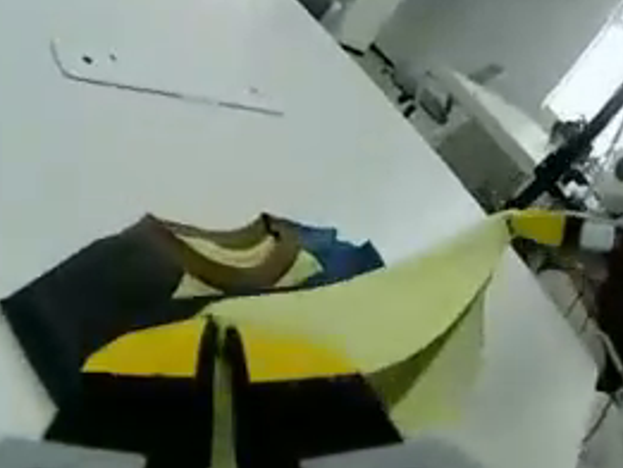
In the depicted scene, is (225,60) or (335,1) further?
(335,1)

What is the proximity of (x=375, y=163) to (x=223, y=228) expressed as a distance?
0.356 metres

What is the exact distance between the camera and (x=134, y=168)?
346mm

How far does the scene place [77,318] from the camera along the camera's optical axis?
232 millimetres

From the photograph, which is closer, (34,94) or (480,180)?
(34,94)

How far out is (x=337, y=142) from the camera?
637 millimetres

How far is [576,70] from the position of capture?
411.6 cm

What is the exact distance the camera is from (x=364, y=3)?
4028mm

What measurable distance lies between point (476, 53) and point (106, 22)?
477.6 centimetres

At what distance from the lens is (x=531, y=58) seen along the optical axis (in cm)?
432.2

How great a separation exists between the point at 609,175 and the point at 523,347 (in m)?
0.278

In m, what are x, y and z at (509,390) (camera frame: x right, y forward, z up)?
(0.222, 0.513, -0.182)

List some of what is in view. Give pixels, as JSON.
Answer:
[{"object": "yellow garment", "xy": [395, 313]}]

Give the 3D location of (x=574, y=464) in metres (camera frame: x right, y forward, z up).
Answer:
(0.325, 0.507, -0.296)

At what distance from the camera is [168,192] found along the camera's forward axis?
356 mm

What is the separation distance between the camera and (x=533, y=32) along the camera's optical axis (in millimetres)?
4267

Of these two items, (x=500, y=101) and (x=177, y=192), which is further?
(x=500, y=101)

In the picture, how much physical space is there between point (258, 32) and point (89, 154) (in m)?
0.498
